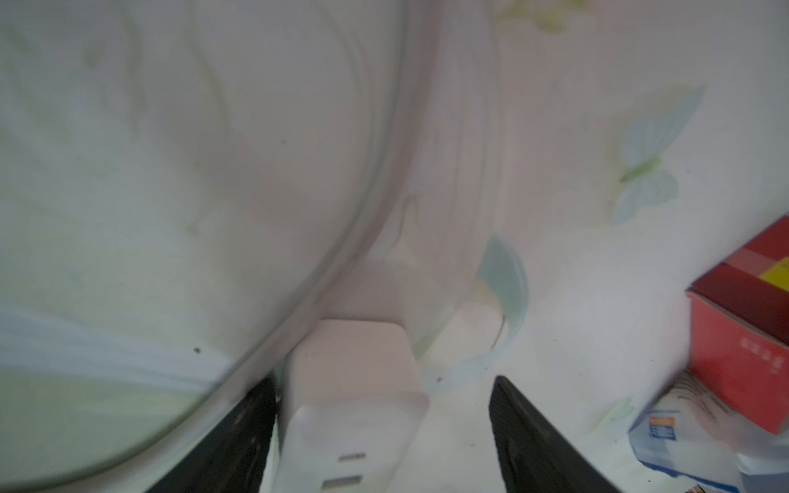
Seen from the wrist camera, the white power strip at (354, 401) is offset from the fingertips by 0.008 meters left.
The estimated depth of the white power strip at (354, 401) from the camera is 0.070 meters.
